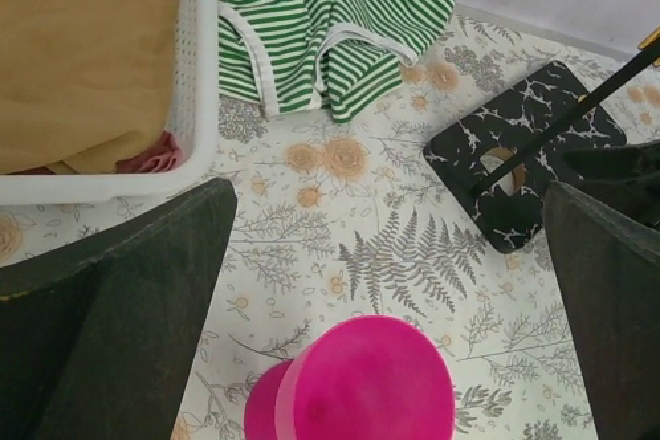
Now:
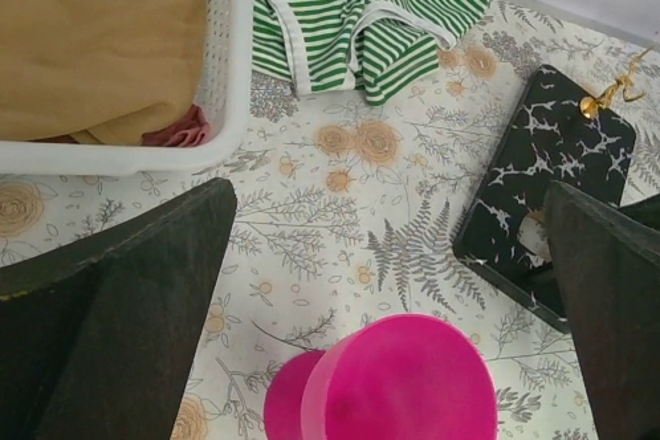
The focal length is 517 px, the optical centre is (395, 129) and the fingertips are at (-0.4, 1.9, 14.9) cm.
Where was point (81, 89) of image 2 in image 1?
[55, 122]
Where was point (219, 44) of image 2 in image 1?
[188, 71]
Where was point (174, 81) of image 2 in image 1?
[145, 110]
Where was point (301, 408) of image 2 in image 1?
[275, 413]
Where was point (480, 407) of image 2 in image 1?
[440, 401]
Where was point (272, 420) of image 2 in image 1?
[251, 428]
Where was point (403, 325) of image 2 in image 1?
[366, 326]
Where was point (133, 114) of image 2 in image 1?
[106, 143]
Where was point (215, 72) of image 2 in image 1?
[185, 98]
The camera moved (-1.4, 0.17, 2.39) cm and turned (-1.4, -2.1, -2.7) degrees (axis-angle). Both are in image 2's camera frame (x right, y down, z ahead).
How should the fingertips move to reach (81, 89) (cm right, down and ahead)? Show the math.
Same point in image 1: (55, 122)
Lens distortion: small
Without the rotation = (55, 122) rotated by (1.4, 2.1, 2.7) degrees = (82, 94)
Parallax in y = 94 - 89 = 5 px, too small to triangulate
Depth by eye ≈ 30.1 cm
Right of the camera ≈ -18.5 cm
Down from the camera ≈ -2.4 cm
From the fingertips = (right, down, depth) - fingertips = (-18.5, -2.4, 30.1) - (-0.4, 1.9, 14.9) = (-18.1, -4.3, 15.2) cm
Between the fingers? no
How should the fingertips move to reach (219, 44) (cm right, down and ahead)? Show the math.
Same point in image 1: (188, 71)
Lens distortion: small
Without the rotation = (188, 71) rotated by (1.4, 2.1, 2.7) degrees = (212, 50)
Parallax in x = 212 - 219 = -7 px, too small to triangulate
Depth by eye ≈ 36.4 cm
Right of the camera = (x - centre x) × depth / focal length = (219 - 395) × 36.4 / 517 = -12.4 cm
Down from the camera = (y - centre y) × depth / focal length = (44 - 129) × 36.4 / 517 = -6.0 cm
From the fingertips = (right, down, depth) - fingertips = (-12.4, -6.0, 36.4) - (-0.4, 1.9, 14.9) = (-12.0, -7.9, 21.5) cm
Between the fingers? no
